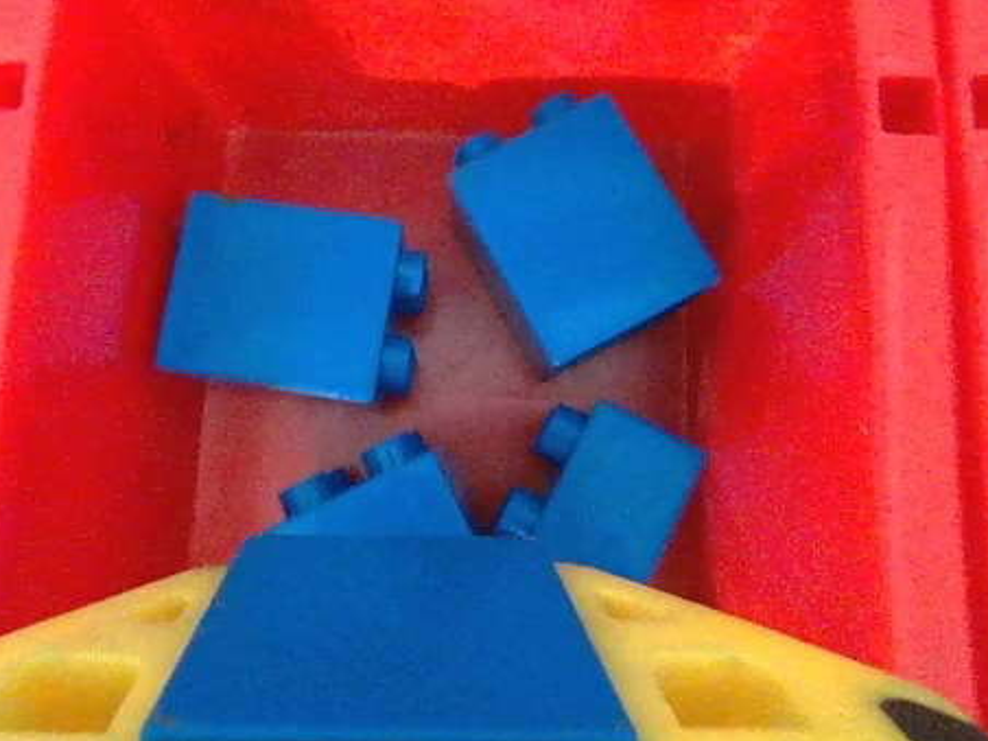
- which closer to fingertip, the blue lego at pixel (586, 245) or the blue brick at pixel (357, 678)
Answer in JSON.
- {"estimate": "blue brick"}
